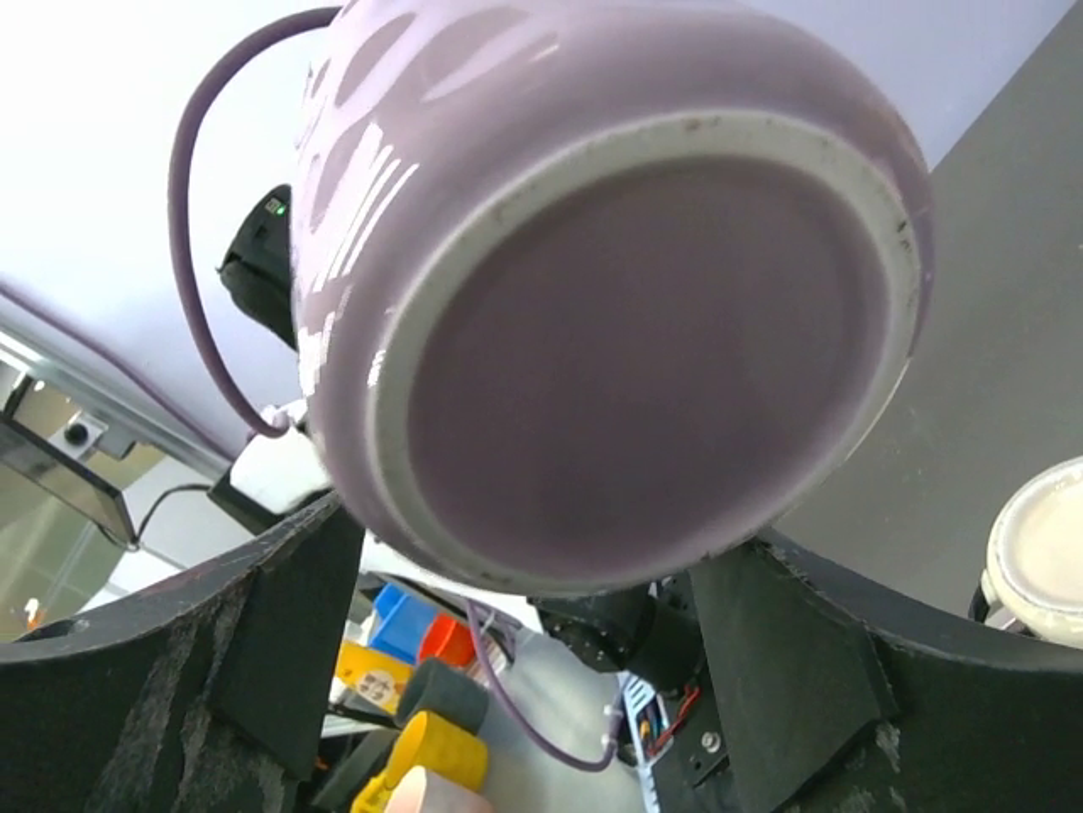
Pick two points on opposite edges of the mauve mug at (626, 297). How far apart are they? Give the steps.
Physical size: about 7.6 cm
Opposite edges: (295, 297), (926, 297)
Size in pixels = 926 - 295 = 631 px
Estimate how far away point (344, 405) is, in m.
0.07
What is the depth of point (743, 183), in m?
0.07
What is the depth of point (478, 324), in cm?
7.2
